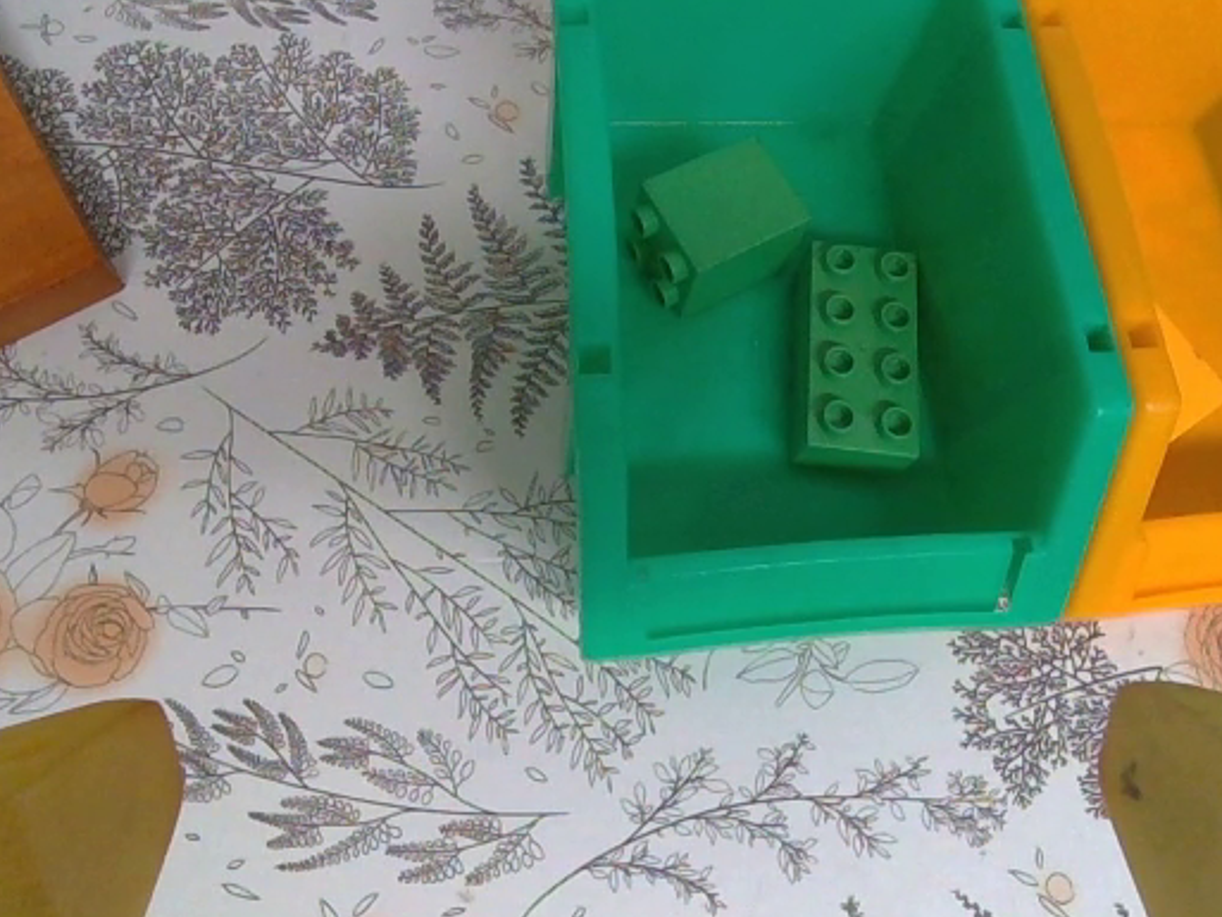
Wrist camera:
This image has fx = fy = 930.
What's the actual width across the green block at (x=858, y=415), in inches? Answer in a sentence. A gripper closing on the green block at (x=858, y=415) needs an opening of about 1.3 inches.
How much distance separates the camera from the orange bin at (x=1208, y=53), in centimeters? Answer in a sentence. In camera coordinates, the orange bin at (x=1208, y=53) has a depth of 28.7 centimeters.
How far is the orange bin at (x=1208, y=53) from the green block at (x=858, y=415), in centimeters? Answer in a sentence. In the real scene, the orange bin at (x=1208, y=53) and the green block at (x=858, y=415) are separated by 16.6 centimeters, point to point.
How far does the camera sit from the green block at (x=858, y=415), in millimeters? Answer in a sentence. From where the picture was taken, the green block at (x=858, y=415) is about 255 millimeters away.
